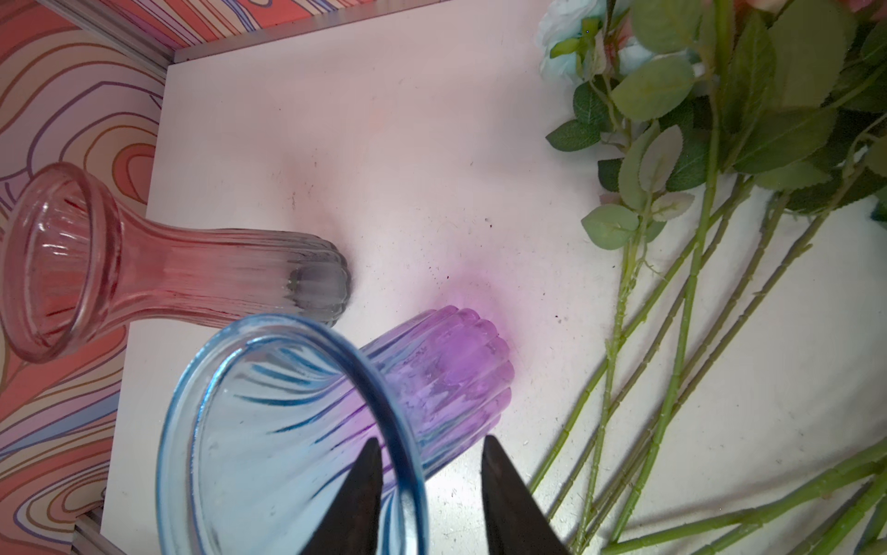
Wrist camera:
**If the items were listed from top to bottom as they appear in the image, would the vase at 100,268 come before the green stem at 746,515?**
yes

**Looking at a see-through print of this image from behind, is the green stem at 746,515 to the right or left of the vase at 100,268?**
left

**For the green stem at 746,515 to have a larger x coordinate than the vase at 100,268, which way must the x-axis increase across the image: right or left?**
right

